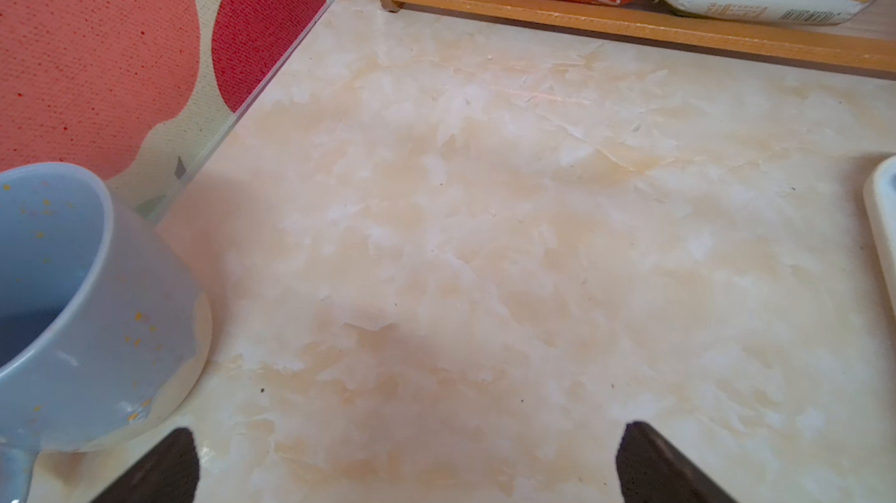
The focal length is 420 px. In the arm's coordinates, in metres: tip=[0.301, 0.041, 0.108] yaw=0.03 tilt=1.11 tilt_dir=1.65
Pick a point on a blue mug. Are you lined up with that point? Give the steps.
Blue mug: at (5, 296)
Spot straight below the gripper: (422, 486)
Gap right in the picture ≈ -0.180 m
Gap up in the picture ≈ 0.064 m
Picture right, in the arm's axes = (cos(yaw), sin(yaw)) = (cos(0.03), sin(0.03)) = (1.000, 0.030)
Picture up, in the arm's axes = (-sin(yaw), cos(yaw)) = (-0.030, 1.000)
Move = gap right × picture right + gap up × picture up = -0.180 × (1.000, 0.030) + 0.064 × (-0.030, 1.000) = (-0.182, 0.059) m
Target = tip + move = (0.301, 0.041) + (-0.182, 0.059) = (0.119, 0.100) m
Distance to move = √((-0.182)² + 0.059²) = 0.191 m
Lined up (within 0.02 m)? 0.191 ≥ 0.02, so no
